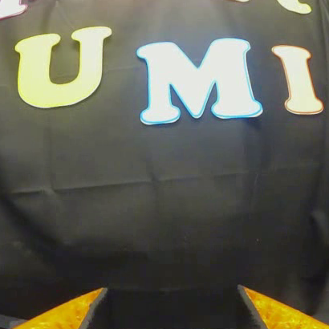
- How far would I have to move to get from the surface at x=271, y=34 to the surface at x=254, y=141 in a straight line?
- Approximately 47.7 cm.
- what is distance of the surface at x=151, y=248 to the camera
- I'd say 77.7 cm.
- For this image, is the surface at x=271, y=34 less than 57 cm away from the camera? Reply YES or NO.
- NO
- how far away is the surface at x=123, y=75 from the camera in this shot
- The camera is 77.6 cm from the surface at x=123, y=75.
